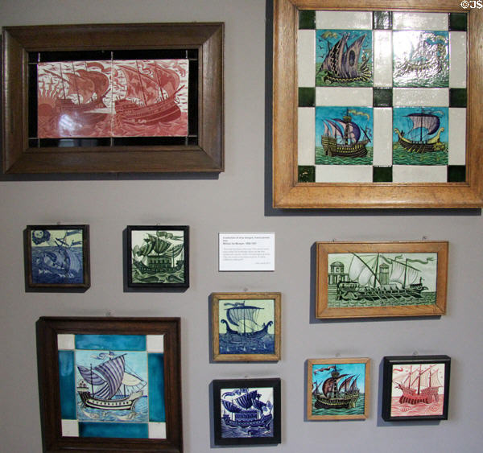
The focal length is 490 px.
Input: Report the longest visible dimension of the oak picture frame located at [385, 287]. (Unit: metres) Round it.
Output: 0.4 m
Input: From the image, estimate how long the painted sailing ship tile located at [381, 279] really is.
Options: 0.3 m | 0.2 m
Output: 0.3 m
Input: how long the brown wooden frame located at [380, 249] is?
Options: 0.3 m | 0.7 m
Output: 0.3 m
